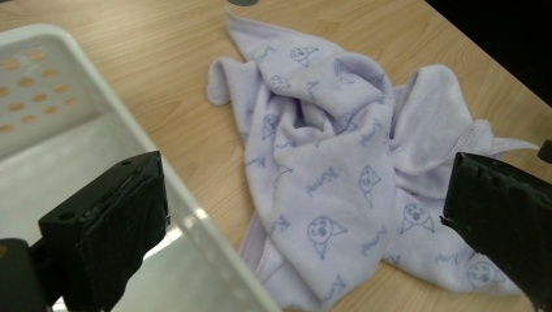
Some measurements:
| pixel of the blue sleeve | Blue sleeve not visible. |
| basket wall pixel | (78, 98) |
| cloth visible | Yes. |
